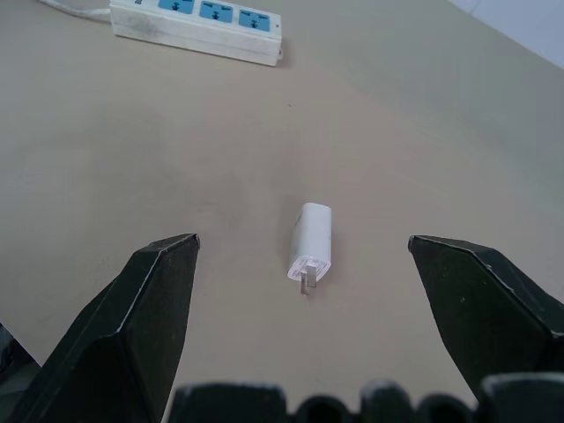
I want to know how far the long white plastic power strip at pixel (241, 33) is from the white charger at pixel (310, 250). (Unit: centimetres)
24.6 cm or so.
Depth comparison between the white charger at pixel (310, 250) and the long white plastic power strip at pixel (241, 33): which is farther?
The long white plastic power strip lies farther out.
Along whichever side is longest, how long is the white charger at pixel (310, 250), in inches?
Probably 2.7 in.
